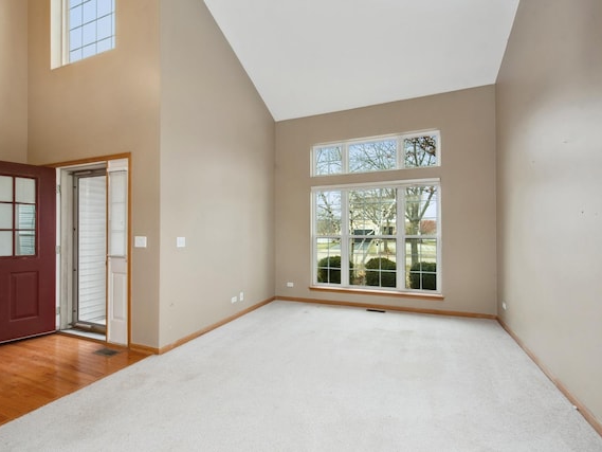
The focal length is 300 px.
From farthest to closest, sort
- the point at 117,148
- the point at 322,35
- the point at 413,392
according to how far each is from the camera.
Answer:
the point at 322,35 > the point at 117,148 > the point at 413,392

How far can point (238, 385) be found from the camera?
253cm

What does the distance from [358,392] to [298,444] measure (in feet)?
2.51

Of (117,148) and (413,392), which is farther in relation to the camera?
(117,148)

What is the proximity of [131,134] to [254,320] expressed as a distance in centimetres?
286

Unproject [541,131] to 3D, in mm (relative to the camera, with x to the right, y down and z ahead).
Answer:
(2247, -882, 2873)

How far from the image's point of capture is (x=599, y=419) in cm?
199

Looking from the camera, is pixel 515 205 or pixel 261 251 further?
pixel 261 251

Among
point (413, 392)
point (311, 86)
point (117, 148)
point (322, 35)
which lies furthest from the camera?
point (311, 86)

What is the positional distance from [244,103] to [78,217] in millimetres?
2877

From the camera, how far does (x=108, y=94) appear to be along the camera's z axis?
3529 millimetres

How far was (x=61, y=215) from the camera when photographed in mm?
3953

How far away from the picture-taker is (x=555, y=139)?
259 cm

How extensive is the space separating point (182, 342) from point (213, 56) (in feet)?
12.0

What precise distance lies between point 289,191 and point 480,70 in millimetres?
3413

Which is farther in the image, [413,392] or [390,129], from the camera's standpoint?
[390,129]

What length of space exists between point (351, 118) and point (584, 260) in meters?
3.87

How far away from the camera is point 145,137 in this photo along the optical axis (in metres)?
3.30

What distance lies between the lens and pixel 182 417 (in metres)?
2.09

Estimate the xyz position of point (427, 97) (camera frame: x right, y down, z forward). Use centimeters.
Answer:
(197, -199, 476)

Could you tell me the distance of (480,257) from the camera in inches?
177

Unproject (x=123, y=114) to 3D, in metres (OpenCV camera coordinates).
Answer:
(-2.01, -1.26, 3.44)

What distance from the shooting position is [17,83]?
13.3 ft
